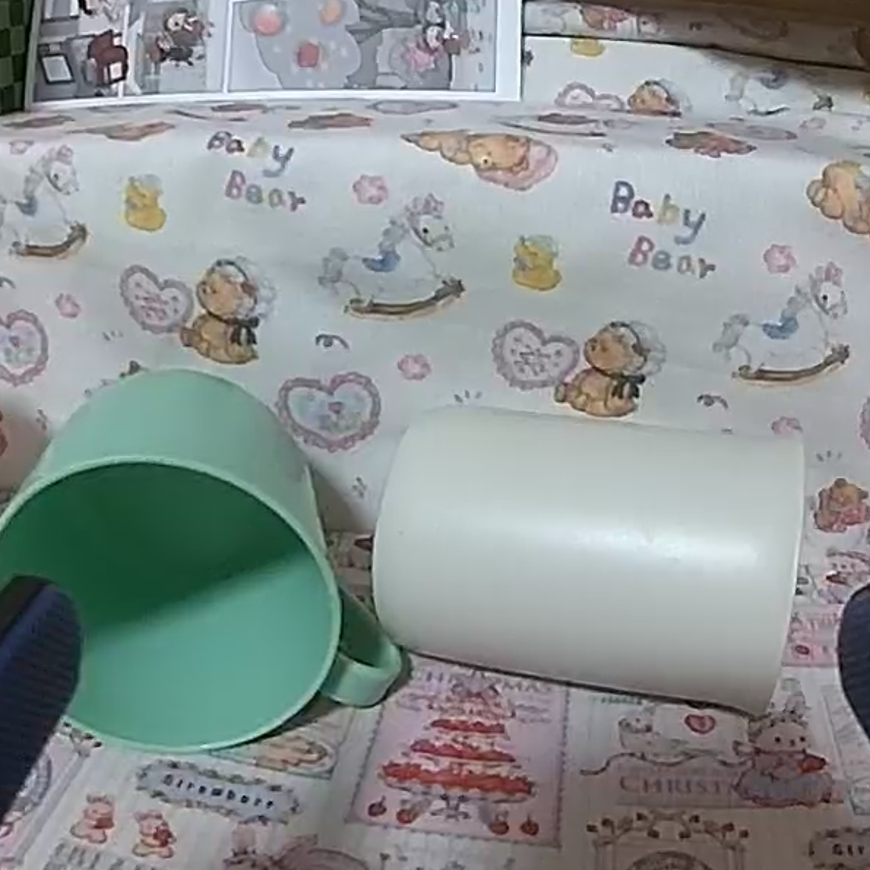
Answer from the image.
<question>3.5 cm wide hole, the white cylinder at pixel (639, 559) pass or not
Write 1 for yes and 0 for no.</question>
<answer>0</answer>
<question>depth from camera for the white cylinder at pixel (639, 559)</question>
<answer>Approximately 21.4 cm.</answer>
